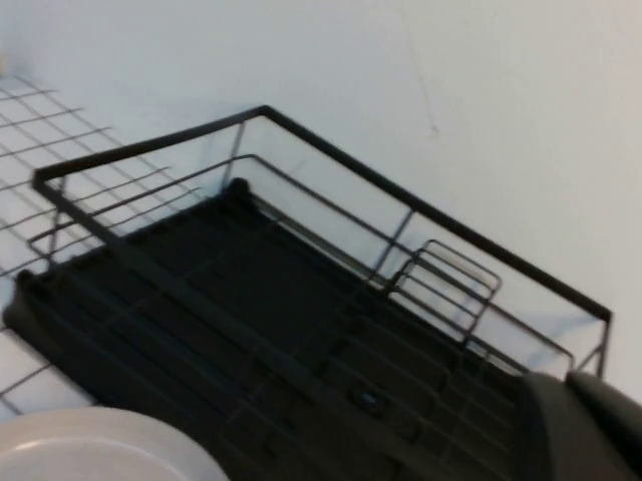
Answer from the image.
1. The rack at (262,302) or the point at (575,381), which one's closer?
the point at (575,381)
